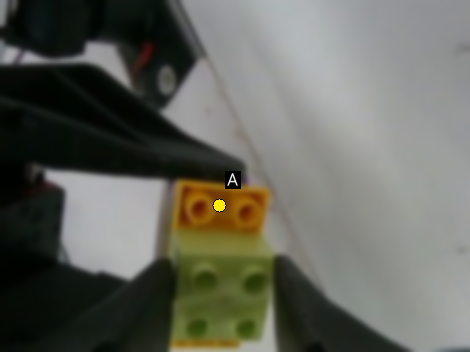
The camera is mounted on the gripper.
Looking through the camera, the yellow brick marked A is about 17 cm away.
